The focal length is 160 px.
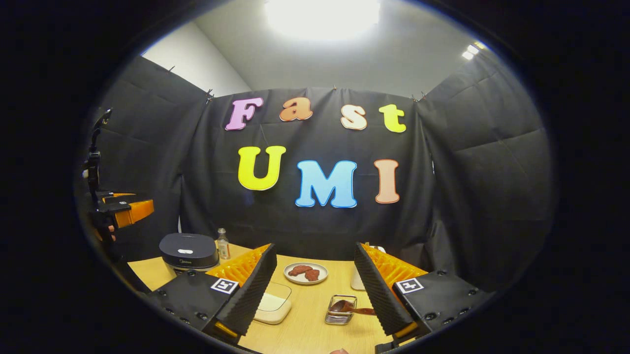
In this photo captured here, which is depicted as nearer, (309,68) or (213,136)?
(213,136)

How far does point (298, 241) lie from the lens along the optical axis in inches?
35.65

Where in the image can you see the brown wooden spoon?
[350,308]

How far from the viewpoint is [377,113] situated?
1058 mm

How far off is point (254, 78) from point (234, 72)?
50.2cm

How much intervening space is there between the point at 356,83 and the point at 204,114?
2623 mm

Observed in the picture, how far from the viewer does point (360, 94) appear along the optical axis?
3.630ft

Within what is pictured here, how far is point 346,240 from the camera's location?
0.898 m

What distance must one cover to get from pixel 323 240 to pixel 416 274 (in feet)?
2.954

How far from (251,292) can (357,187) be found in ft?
3.057

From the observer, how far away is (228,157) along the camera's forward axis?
39.25 inches

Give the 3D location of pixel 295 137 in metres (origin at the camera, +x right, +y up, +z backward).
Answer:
(-0.138, 0.323, -1.023)

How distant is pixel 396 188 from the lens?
3.084 ft

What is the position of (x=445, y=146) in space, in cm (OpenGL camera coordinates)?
(81.1, 23.8, -71.8)

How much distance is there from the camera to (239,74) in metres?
2.267

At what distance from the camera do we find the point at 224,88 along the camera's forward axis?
2.000 m

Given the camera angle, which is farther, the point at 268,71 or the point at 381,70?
the point at 268,71

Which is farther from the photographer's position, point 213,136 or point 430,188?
point 213,136
